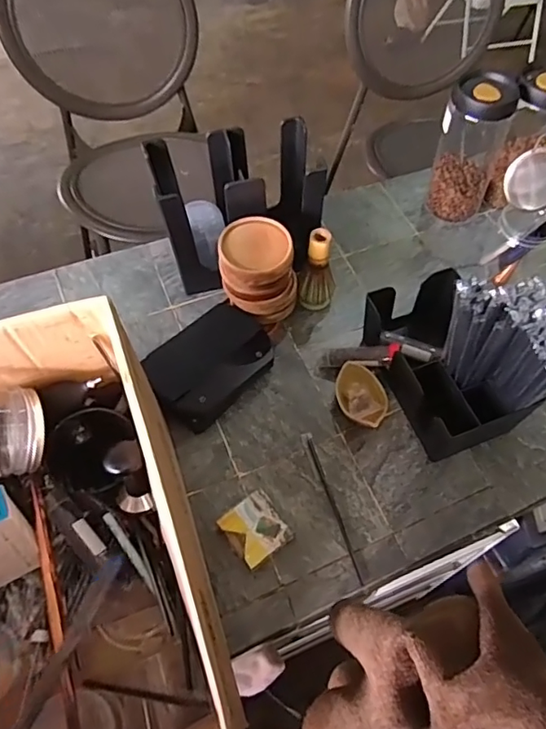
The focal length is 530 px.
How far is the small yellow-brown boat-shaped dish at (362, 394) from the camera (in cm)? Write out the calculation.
Endpoints: (362, 364), (362, 425)
Actual span ≈ 8.5 cm
Span in pixels = 425 - 364 = 61 px
Distance from the camera = focal length × actual span / span in pixels = 530 × 8.5 / 61 = 73.9 cm
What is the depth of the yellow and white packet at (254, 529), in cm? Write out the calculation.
Endpoints: (235, 505), (272, 554)
Actual span ≈ 7.4 cm
Span in pixels = √((272 - 235)² + (554 - 505)²) = 61 px
Distance from the camera = focal length × actual span / span in pixels = 530 × 7.4 / 61 = 64.3 cm
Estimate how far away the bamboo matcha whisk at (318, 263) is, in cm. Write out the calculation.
Endpoints: (320, 227), (315, 311)
Actual span ≈ 12.5 cm
Span in pixels = √((320 - 315)² + (311 - 227)²) = 84 px
Distance from the camera = focal length × actual span / span in pixels = 530 × 12.5 / 84 = 78.9 cm
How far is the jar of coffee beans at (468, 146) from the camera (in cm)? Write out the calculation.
Endpoints: (495, 71), (441, 220)
Actual span ≈ 26.7 cm
Span in pixels = √((495 - 441)² + (220 - 71)²) = 158 px
Distance from the camera = focal length × actual span / span in pixels = 530 × 26.7 / 158 = 89.6 cm
